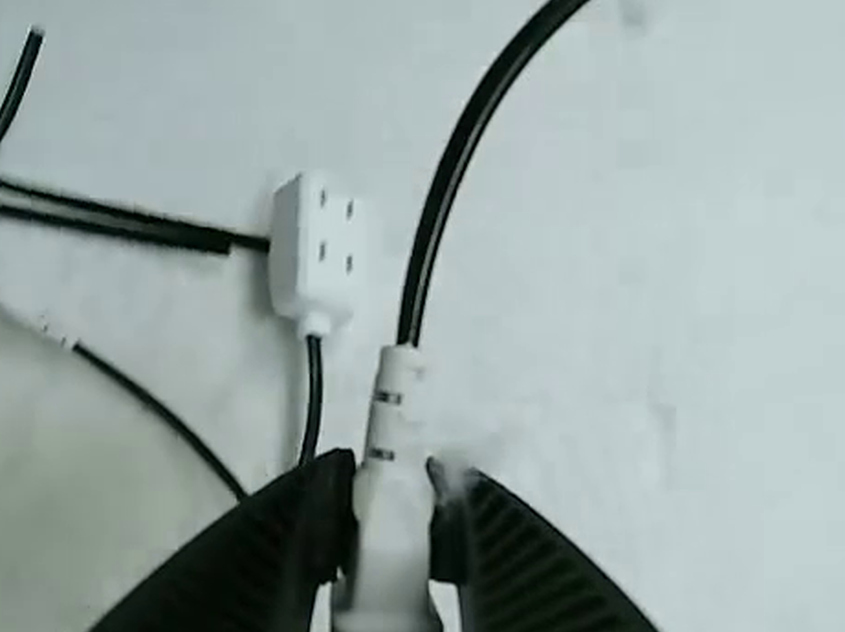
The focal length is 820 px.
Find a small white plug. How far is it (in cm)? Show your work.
Position in the image: (316, 226)
Opposite edges: (313, 334), (318, 175)
Size in the image = √((318 − 313)² + (334 − 175)²) = 159 px
Actual size ≈ 5.5 cm
Depth = focal length × actual size ÷ size in the image = 820 × 5.5 ÷ 159 = 28.4 cm
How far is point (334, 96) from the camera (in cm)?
33.4
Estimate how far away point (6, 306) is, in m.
0.29
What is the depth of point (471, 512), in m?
0.12
